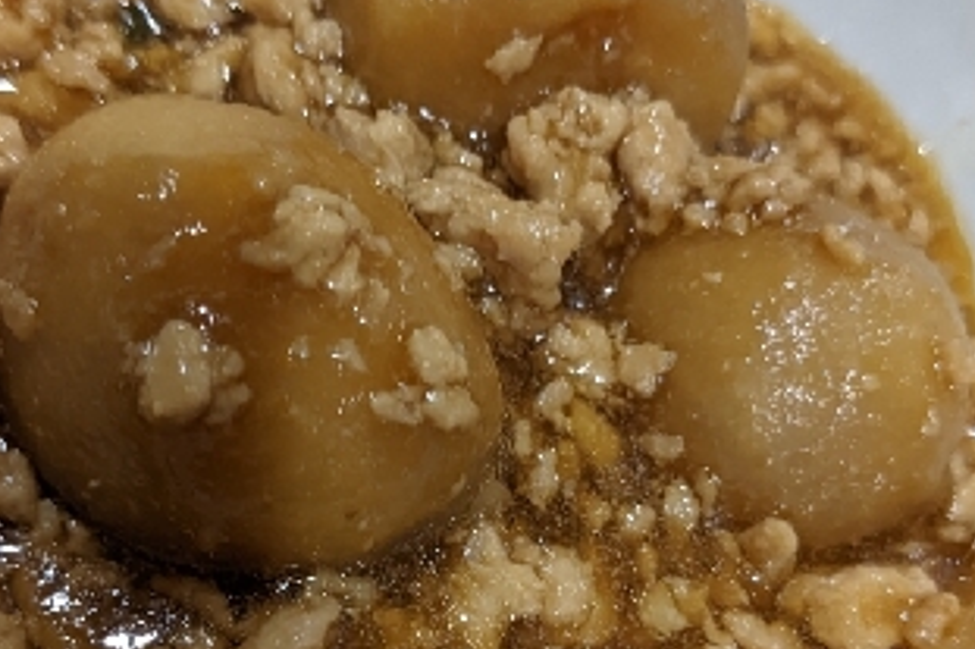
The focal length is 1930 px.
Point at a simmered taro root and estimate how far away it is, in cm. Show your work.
Location: (236, 343)
Edges: (17, 180), (449, 506)
Span in pixels = √((449 − 17)² + (506 − 180)²) = 541 px
Real span ≈ 4.9 cm
Distance from the camera = focal length × real span / span in pixels = 1930 × 4.9 / 541 = 17.5 cm
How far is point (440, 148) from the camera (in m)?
0.21
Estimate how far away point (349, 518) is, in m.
0.18
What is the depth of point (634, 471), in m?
0.21
